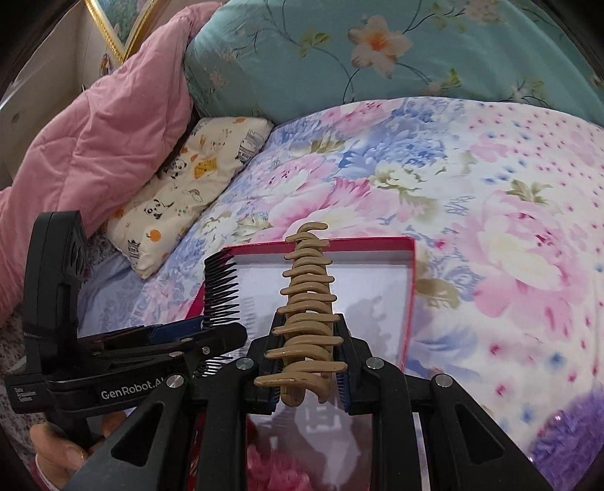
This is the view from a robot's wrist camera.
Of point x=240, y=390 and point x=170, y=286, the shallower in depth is point x=240, y=390.
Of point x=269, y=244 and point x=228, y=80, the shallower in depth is point x=269, y=244.
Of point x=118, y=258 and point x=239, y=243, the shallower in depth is point x=239, y=243.
